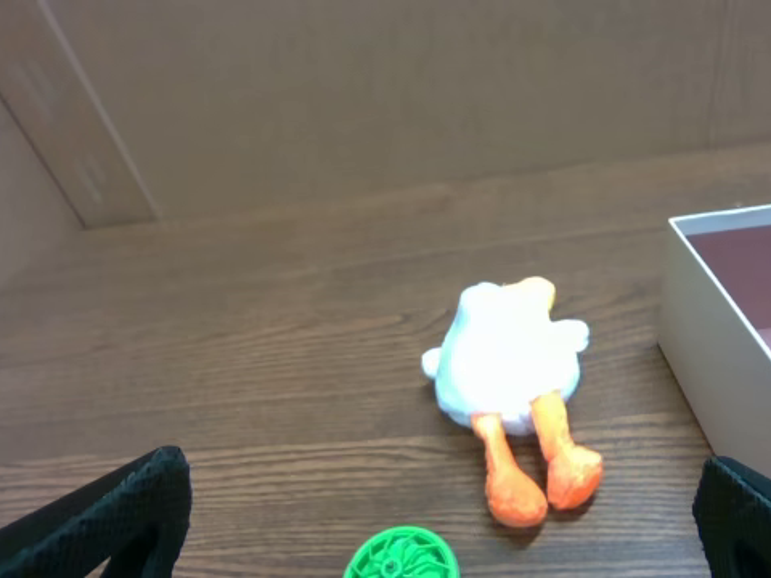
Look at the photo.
gripper-frame in-plane end effector move to the green ridged plastic wheel = left 18 mm, down 129 mm
tool tip to the green ridged plastic wheel along axis = 82 mm
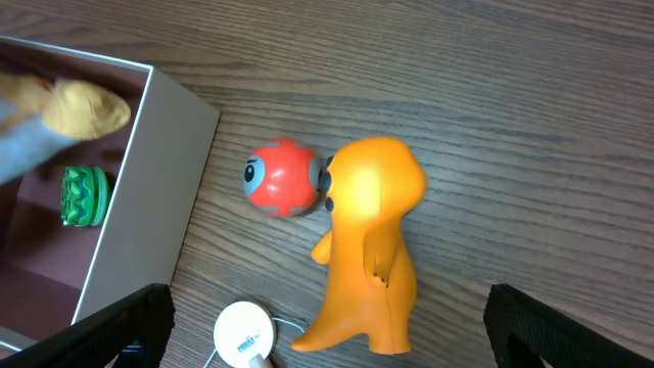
tool tip to the painted eye at [255, 168] along axis = 139 mm
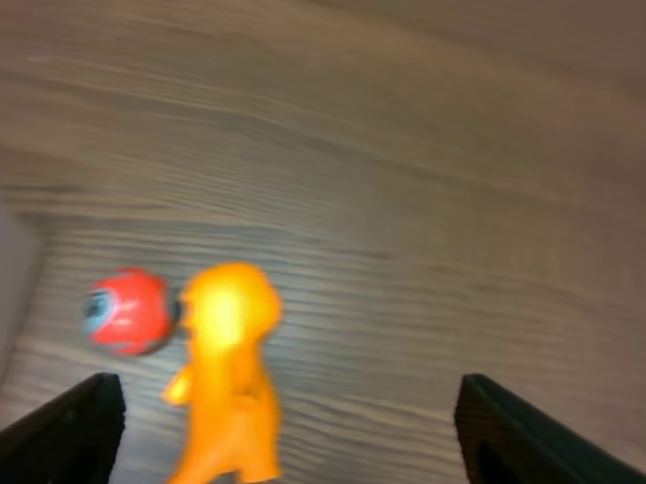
tool tip to the painted eye along axis = 162 mm
